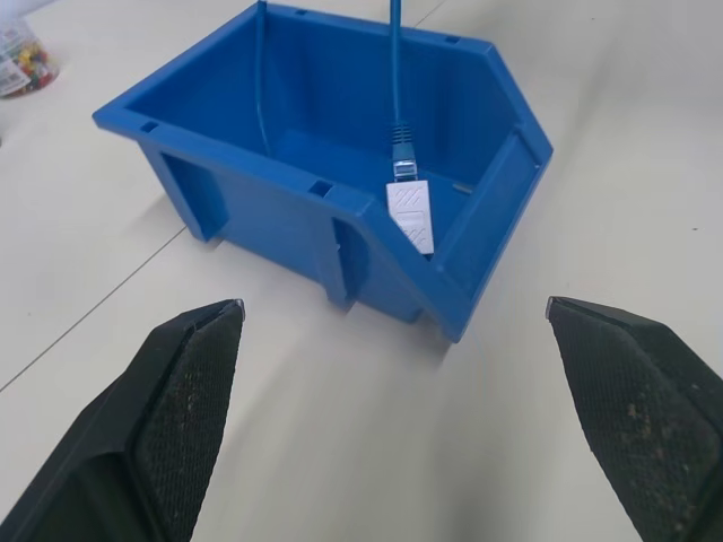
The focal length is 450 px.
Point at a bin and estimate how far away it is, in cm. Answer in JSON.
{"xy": [305, 206], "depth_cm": 15.9}
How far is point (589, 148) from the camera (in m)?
0.261
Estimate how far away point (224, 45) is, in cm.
22.3
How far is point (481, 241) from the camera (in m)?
0.185
